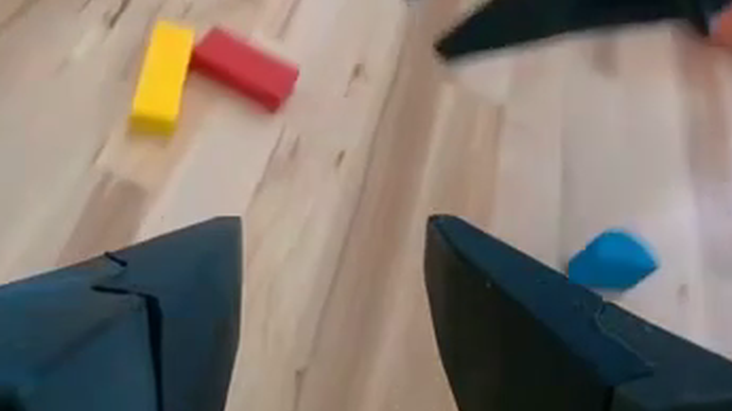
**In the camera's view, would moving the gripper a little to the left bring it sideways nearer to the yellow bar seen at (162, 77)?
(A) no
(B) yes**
(B) yes

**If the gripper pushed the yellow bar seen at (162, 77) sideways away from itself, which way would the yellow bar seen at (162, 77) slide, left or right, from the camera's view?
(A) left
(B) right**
(A) left

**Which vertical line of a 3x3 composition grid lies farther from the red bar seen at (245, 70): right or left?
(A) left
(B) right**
(B) right

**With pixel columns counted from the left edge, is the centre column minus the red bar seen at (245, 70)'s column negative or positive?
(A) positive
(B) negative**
(A) positive

